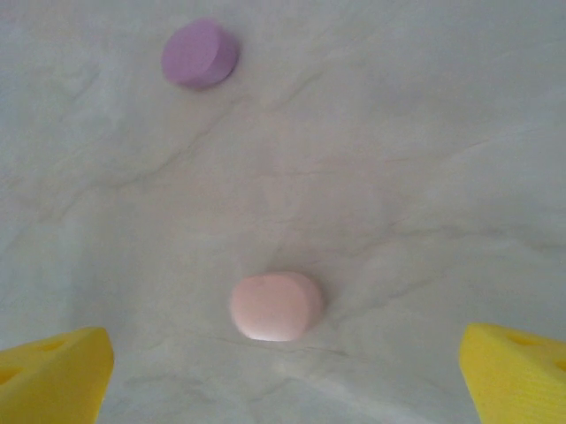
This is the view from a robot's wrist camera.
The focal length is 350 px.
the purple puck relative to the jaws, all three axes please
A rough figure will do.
Left: 58mm; up: 64mm; forward: 199mm
